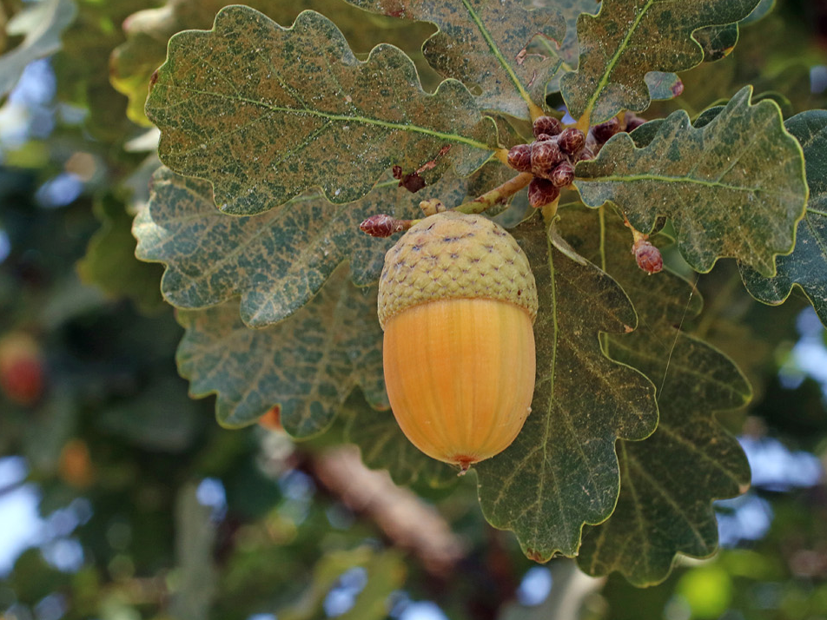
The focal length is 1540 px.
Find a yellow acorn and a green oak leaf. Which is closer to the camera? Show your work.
Yellow acorn: pixel (459, 336), depth ~ 16.3 cm
Green oak leaf: pixel (681, 431), depth ~ 20.1 cm
Compare the depths: 16.3 < 20.1
Closer to the camera: yellow acorn
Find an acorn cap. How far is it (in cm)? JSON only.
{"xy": [455, 266], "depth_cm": 16.3}
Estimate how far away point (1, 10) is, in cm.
26.1
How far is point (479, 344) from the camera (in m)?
0.16
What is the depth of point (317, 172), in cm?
17.1
